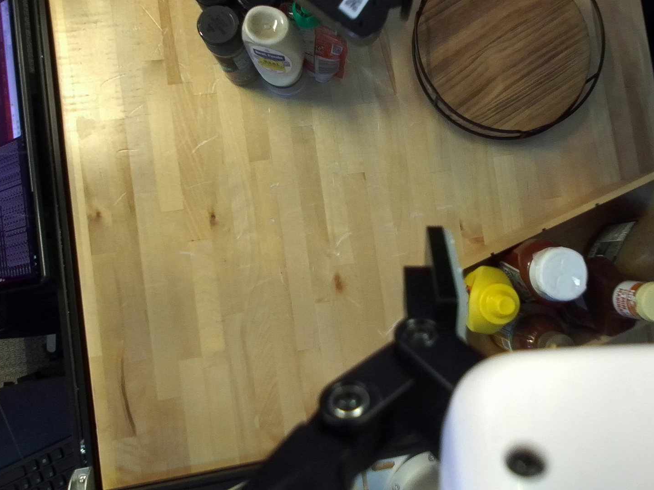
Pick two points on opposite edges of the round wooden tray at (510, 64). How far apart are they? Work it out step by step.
Real span ≈ 24.1 cm
Edge pixels: (415, 69), (600, 69)
Span in pixels = 600 - 415 = 185 px
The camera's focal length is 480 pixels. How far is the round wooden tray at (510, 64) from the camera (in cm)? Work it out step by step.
Distance = focal length · real span / span in pixels = 480 · 24.1 / 185 = 62.5 cm
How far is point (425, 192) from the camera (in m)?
0.61
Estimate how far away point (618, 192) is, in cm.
50.7
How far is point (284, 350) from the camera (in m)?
0.58
